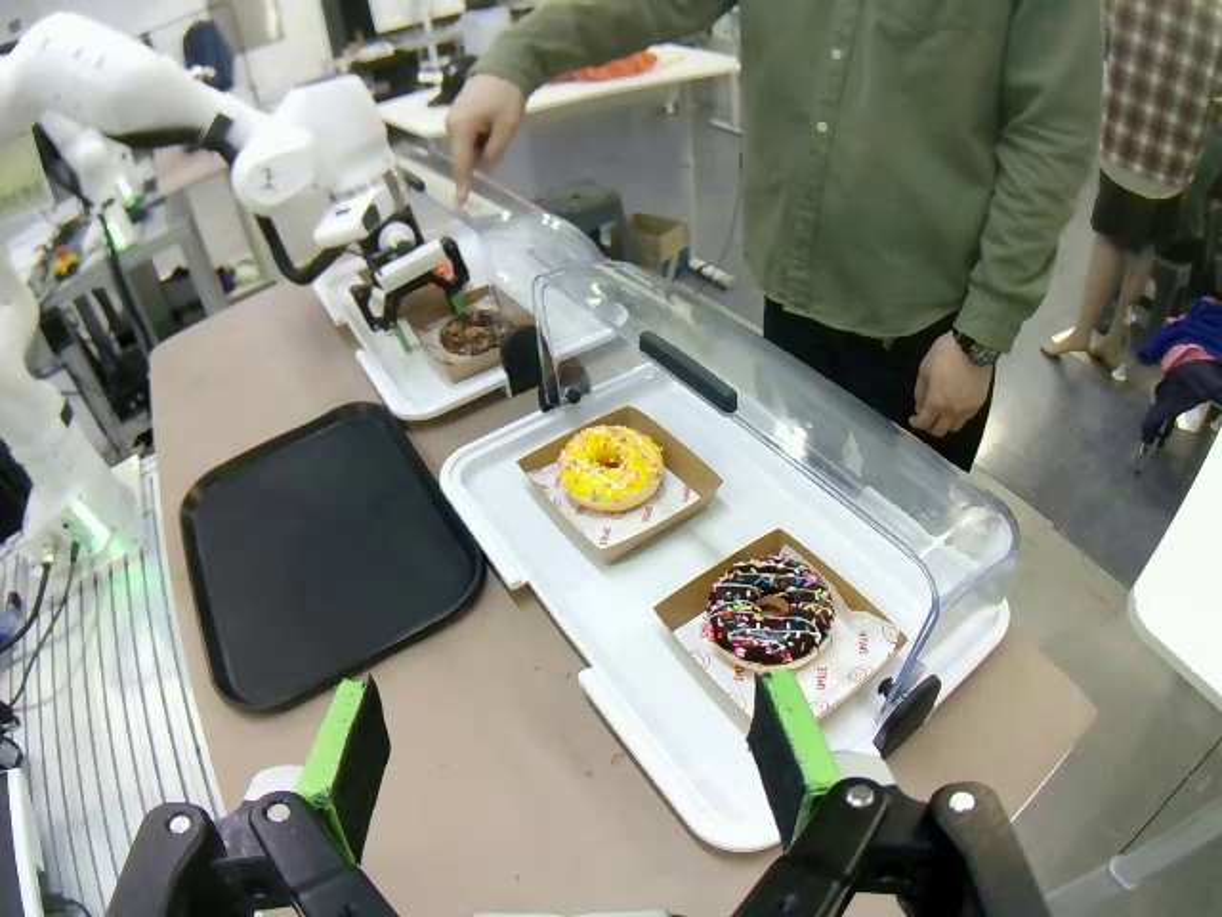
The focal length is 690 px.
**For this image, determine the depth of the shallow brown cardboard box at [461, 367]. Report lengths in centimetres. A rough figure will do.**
approximately 77 centimetres

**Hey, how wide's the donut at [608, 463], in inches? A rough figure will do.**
approximately 4 inches

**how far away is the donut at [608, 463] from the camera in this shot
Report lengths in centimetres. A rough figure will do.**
approximately 63 centimetres

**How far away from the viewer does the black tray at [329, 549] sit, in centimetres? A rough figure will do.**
approximately 62 centimetres

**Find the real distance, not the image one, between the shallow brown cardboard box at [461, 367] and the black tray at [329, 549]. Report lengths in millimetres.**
approximately 263 millimetres

